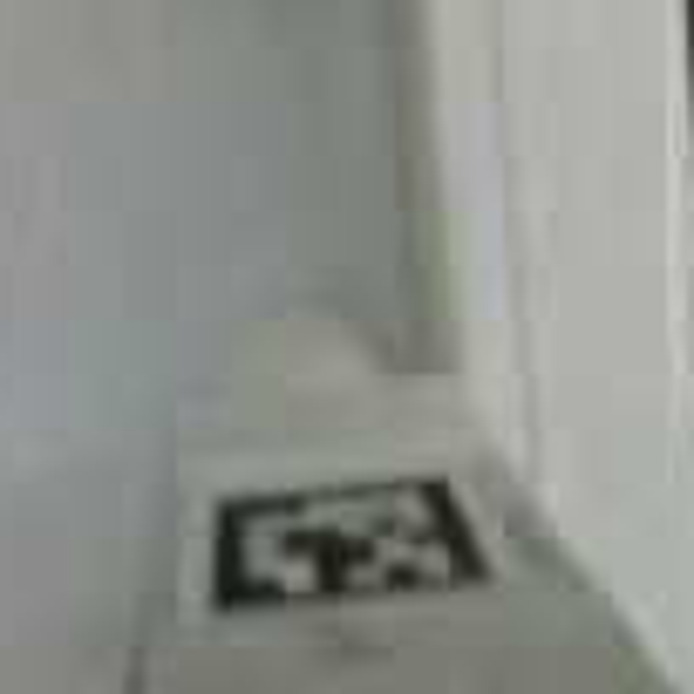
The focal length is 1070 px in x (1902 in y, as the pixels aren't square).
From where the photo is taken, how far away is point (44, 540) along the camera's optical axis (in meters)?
0.142

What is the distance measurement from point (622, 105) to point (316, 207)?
41mm

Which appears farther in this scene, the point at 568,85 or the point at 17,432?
the point at 17,432

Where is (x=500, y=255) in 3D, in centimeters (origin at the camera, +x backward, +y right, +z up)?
(-12.0, 1.7, 0.6)

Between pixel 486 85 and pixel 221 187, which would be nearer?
pixel 486 85

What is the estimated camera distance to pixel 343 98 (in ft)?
0.463

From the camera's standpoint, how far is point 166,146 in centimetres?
13.9

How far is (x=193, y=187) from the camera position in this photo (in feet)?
0.458

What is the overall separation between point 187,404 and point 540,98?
5.2 cm

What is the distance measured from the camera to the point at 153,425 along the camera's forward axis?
142 mm

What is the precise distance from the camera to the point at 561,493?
12.4 cm

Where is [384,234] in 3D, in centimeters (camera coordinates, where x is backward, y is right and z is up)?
(-14.4, 0.5, 0.8)

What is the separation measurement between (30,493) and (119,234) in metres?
0.023

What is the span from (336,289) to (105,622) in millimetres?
40

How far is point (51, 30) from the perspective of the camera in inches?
5.32

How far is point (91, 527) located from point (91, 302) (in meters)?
0.017

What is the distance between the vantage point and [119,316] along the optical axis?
140mm

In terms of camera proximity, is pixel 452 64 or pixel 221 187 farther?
pixel 221 187

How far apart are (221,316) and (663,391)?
0.056 meters

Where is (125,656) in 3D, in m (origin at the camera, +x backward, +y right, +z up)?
(-0.145, -0.030, -0.024)

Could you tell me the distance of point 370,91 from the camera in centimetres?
14.2
